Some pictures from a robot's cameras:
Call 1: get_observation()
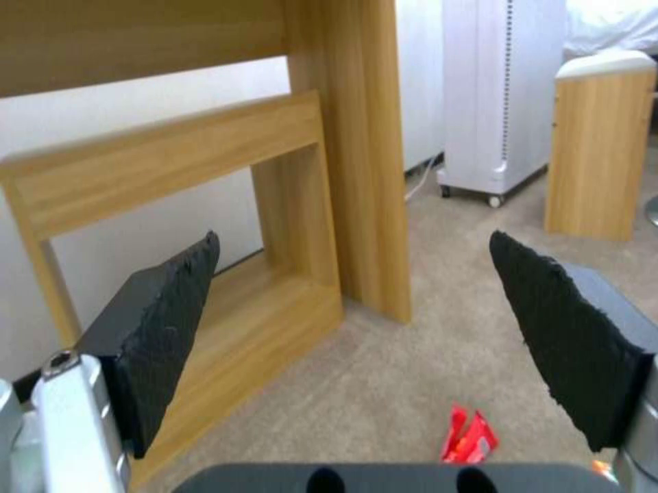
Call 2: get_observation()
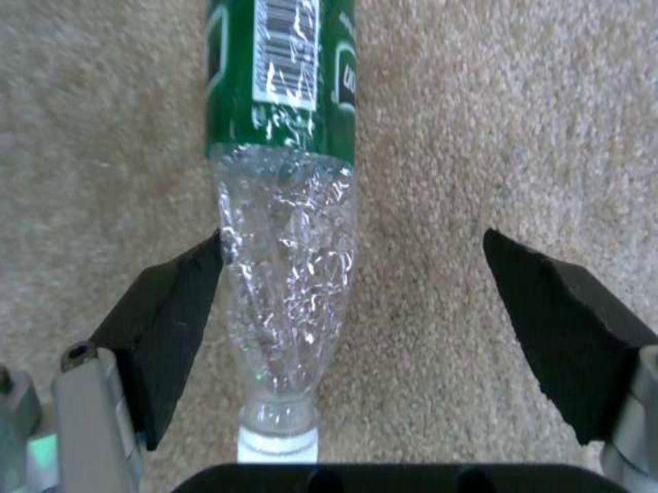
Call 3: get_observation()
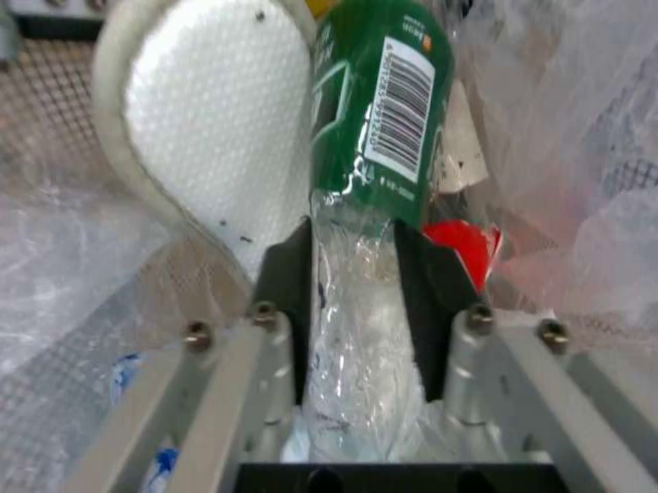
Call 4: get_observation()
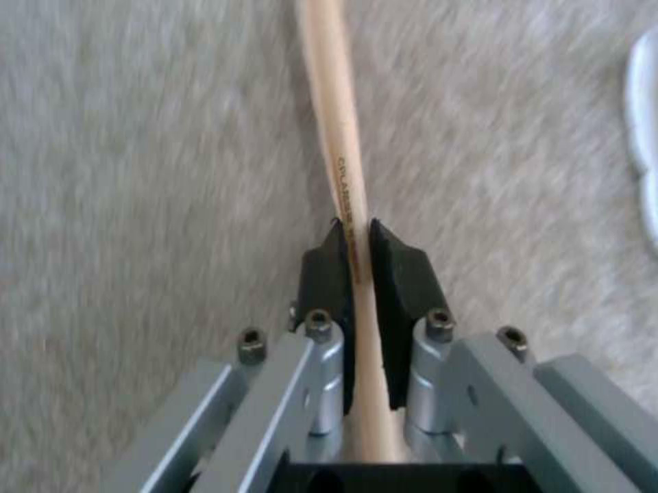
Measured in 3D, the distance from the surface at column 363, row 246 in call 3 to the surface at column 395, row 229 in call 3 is 13 millimeters.
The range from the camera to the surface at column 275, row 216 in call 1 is 1092 millimeters.
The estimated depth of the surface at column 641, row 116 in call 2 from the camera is 164 millimeters.
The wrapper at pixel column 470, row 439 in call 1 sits 575 millimeters from the camera.
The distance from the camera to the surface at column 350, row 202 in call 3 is 120 millimeters.
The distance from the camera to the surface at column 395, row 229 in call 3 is 120 millimeters.
